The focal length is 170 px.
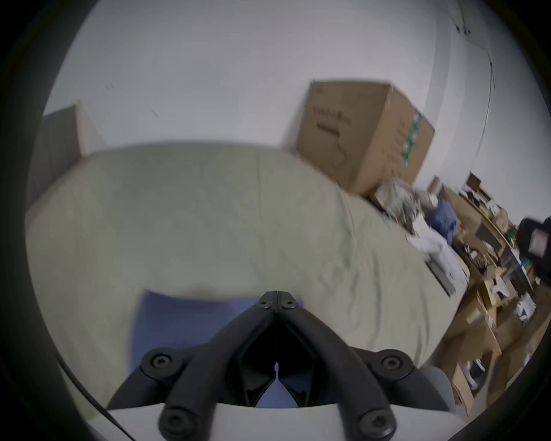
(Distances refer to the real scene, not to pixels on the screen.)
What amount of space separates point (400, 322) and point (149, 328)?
1.404 ft

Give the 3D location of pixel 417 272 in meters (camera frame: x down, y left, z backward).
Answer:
(0.152, -0.413, -0.357)

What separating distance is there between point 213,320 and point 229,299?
42 mm

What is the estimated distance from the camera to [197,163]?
58.7cm

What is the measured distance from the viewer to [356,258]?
0.355 meters

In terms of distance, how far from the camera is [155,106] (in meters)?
0.643

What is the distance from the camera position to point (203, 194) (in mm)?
427

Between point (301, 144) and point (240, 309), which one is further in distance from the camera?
point (301, 144)

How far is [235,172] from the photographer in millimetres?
578

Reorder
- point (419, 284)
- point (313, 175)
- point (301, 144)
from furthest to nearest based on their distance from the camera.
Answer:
point (301, 144), point (313, 175), point (419, 284)

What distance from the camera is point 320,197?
22.28 inches

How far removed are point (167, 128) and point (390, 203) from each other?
3.951 ft

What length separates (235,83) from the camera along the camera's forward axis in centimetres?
72.1

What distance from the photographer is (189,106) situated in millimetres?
721

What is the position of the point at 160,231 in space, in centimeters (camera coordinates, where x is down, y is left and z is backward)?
(2.3, 23.4, -29.1)

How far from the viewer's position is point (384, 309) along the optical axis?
0.254m

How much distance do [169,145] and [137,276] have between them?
2.626 feet

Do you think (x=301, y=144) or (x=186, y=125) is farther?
(x=301, y=144)

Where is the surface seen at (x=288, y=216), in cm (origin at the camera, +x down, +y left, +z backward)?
(-1.0, -3.3, -42.8)

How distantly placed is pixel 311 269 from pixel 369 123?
23.85 inches

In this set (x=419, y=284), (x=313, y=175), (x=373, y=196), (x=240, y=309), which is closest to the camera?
(x=240, y=309)

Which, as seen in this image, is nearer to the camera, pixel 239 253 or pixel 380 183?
pixel 239 253

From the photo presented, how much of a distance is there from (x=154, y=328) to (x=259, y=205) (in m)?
0.359
